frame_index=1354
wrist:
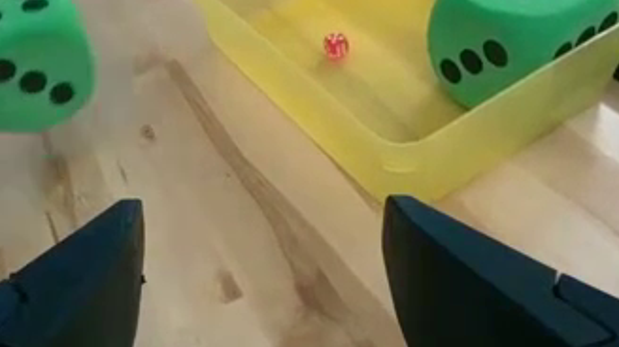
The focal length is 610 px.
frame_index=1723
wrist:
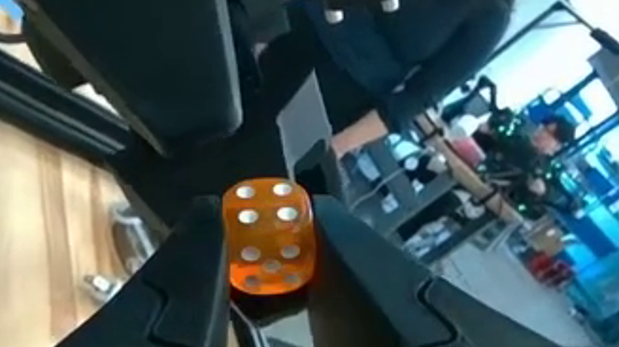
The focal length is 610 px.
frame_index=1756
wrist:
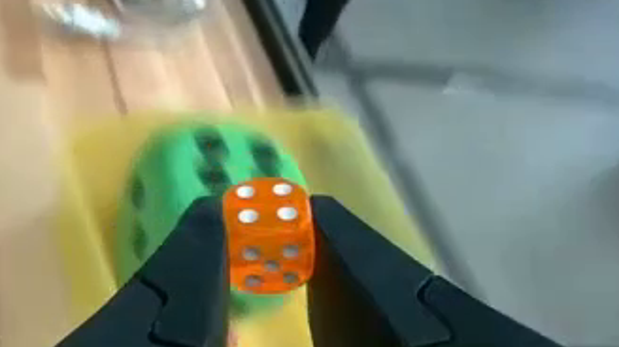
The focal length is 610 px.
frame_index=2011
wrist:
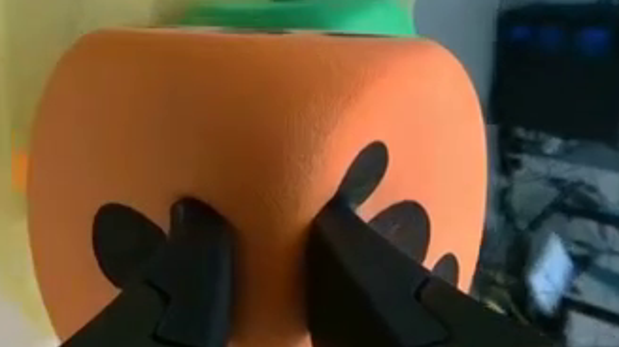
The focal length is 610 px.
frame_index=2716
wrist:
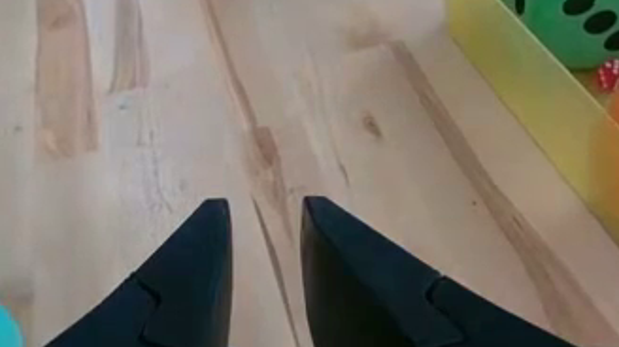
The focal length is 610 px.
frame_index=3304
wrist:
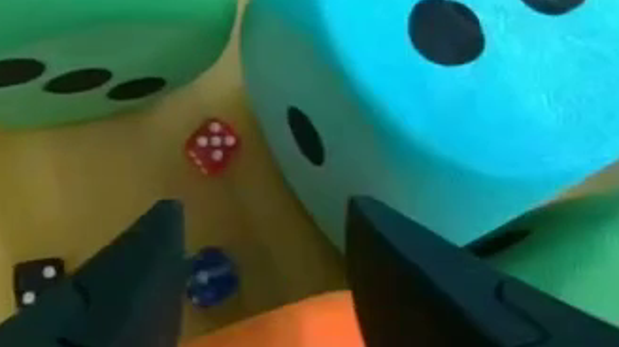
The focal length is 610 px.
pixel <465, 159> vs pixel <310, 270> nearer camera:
pixel <465, 159>
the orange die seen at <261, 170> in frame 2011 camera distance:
93 mm
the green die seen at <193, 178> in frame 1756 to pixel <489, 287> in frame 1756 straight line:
1720 mm
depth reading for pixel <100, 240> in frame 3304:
183 mm
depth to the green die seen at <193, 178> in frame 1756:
279 mm
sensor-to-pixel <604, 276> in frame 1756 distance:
2214 mm
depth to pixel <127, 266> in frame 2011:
112 mm
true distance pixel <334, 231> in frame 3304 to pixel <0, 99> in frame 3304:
96 mm
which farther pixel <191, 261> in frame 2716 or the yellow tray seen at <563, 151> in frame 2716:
the yellow tray seen at <563, 151> in frame 2716
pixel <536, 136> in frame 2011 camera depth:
2594 mm
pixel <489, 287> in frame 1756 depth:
1874 mm
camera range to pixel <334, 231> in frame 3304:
179 mm
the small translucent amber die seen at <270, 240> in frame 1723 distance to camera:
96 mm
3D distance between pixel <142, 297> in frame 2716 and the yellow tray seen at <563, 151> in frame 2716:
325 mm
